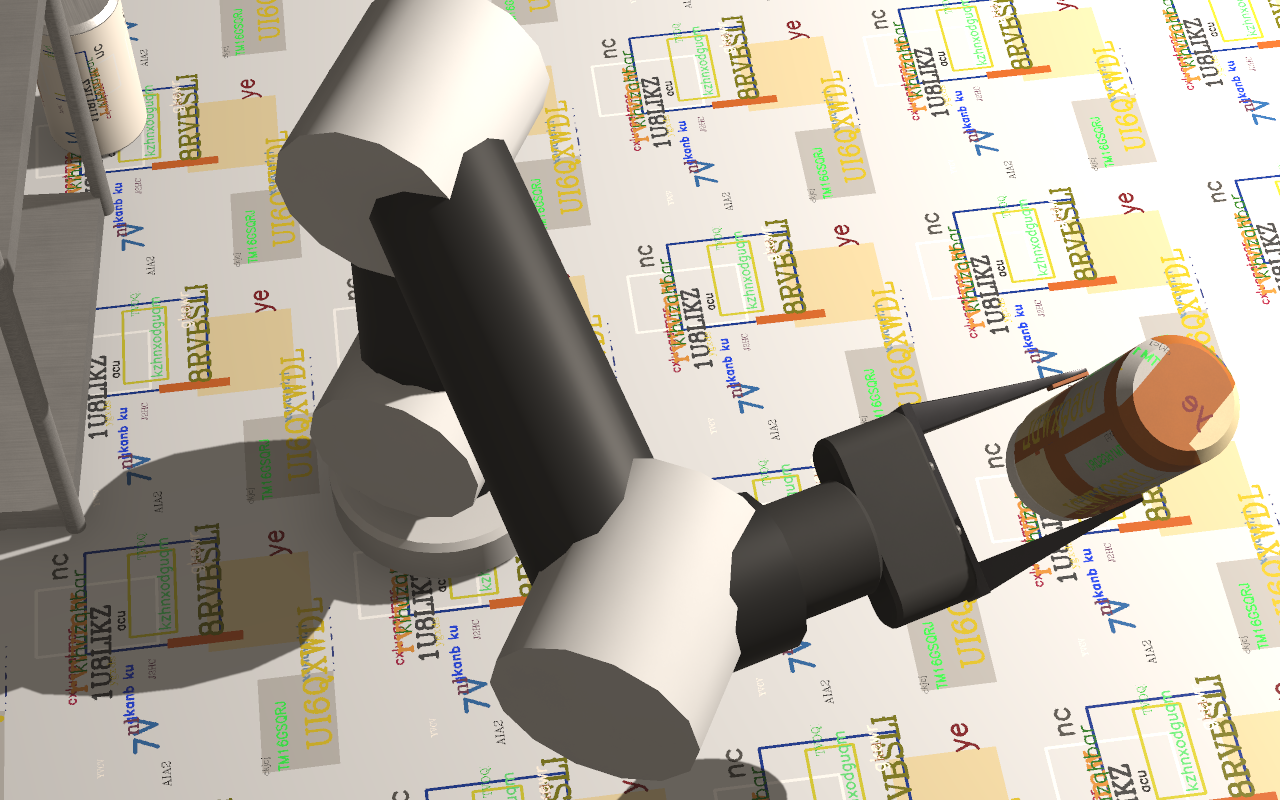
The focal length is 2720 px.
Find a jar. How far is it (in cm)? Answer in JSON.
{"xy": [1124, 429], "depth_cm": 131.2}
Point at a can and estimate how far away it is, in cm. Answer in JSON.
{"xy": [98, 77], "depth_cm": 177.5}
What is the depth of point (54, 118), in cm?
181.1
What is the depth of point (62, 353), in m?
1.710
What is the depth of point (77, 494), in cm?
166.2
